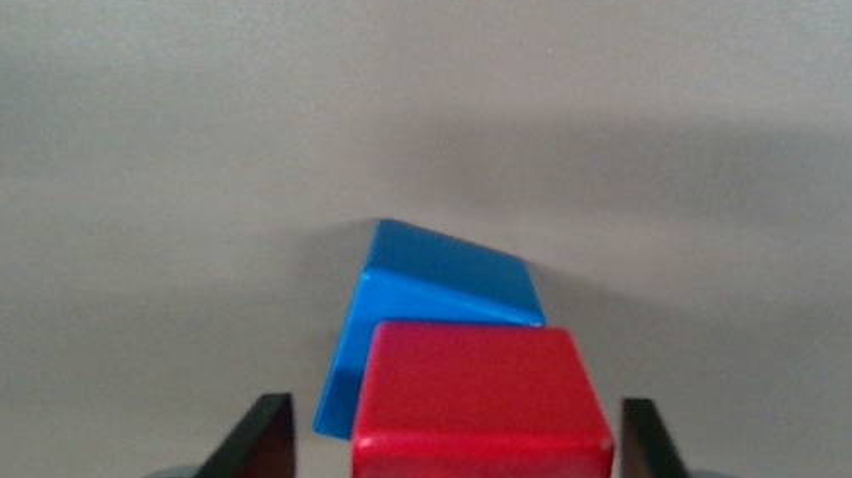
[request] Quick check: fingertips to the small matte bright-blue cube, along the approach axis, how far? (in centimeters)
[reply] 2.5
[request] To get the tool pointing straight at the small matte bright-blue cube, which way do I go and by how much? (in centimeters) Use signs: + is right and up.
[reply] (-0.7, +3.3)
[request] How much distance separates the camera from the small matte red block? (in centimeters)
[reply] 12.3
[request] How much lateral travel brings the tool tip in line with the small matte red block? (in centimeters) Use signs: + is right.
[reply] +0.5
